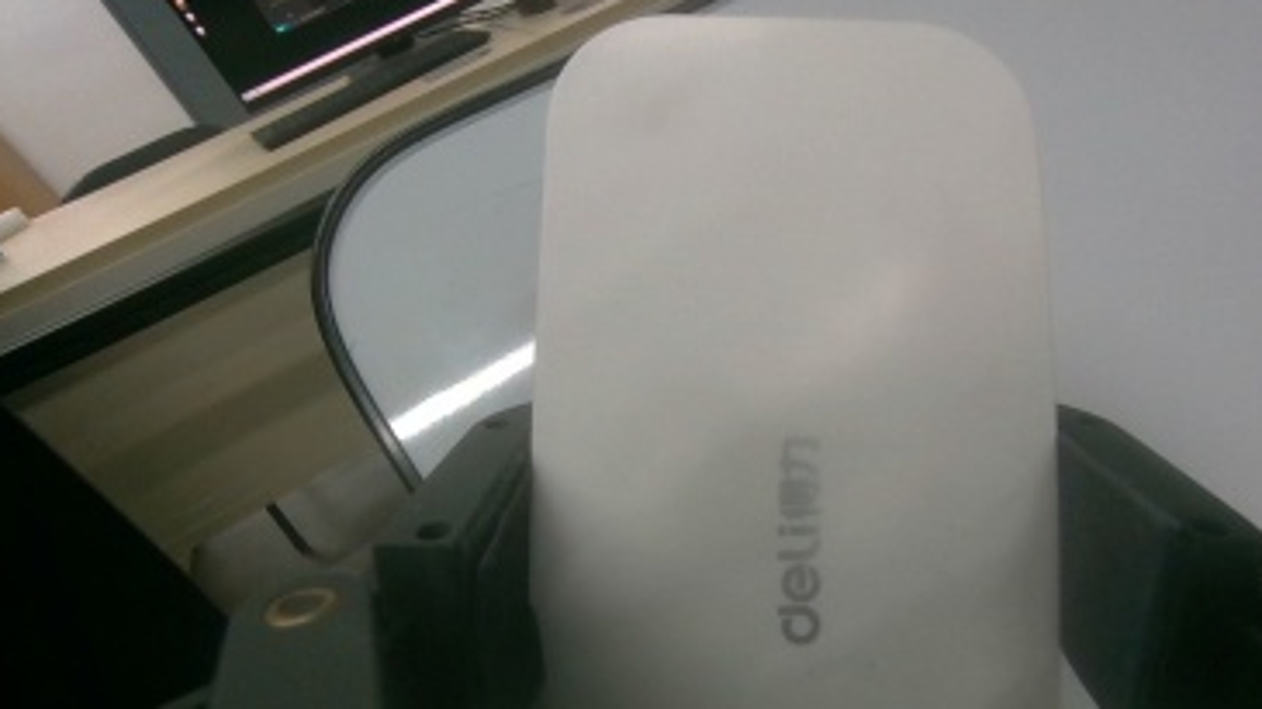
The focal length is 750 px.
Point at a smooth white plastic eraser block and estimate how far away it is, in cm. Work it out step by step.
Location: (793, 385)
Edge pixels: (534, 418), (1056, 418)
Size in the image = 1056 - 534 = 522 px
Real size ~ 6.1 cm
Distance from the camera = focal length * real size / size in the image = 750 * 6.1 / 522 = 8.8 cm
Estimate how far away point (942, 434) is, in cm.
8.7
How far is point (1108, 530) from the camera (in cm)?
7.9
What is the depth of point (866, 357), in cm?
8.8
